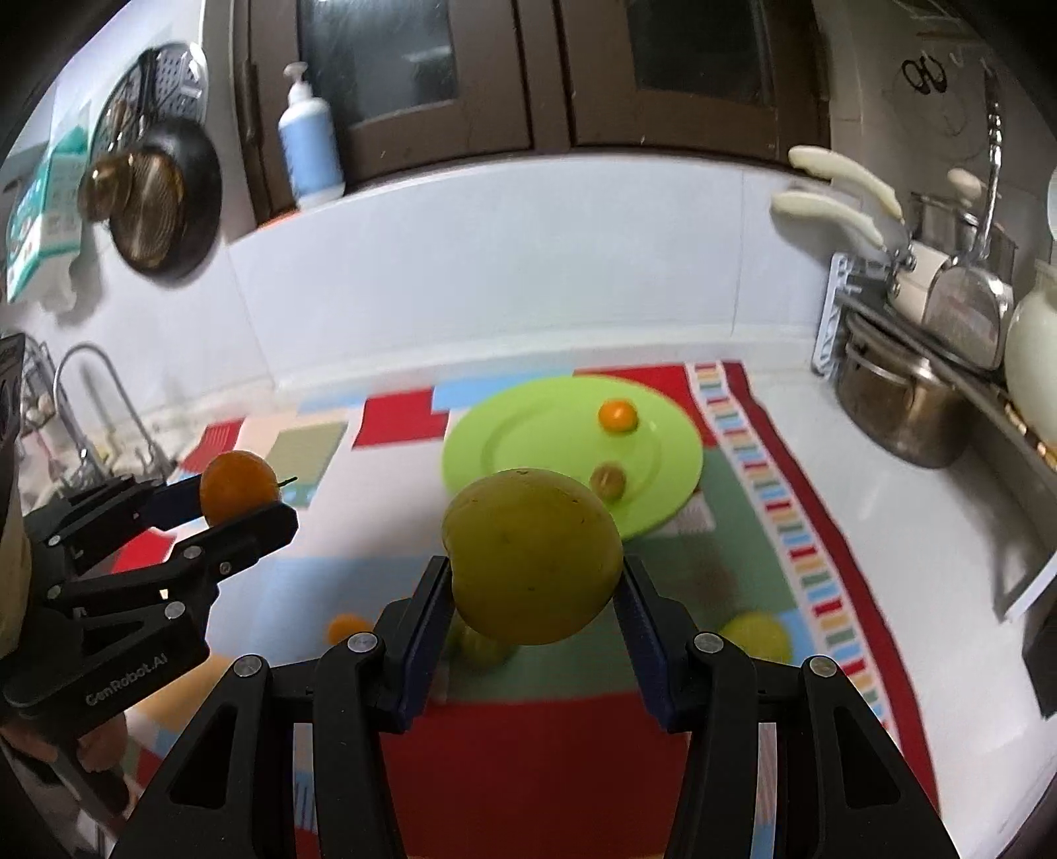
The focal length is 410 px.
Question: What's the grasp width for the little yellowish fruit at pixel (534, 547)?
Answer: 4 cm

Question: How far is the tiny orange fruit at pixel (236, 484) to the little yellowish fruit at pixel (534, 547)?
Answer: 12 cm

